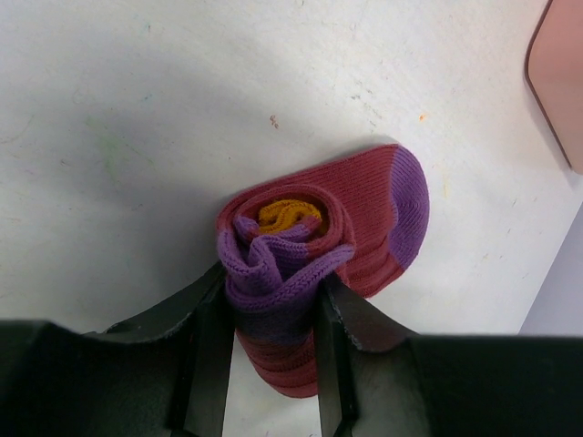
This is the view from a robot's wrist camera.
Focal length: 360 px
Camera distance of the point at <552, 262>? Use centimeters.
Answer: approximately 59.6 centimeters
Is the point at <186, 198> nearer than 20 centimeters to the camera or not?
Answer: yes
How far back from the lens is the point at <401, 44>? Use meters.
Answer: approximately 0.177 meters
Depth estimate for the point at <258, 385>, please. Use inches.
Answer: approximately 7.8 inches
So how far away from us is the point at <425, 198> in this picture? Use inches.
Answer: approximately 8.0 inches
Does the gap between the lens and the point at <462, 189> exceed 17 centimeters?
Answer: yes
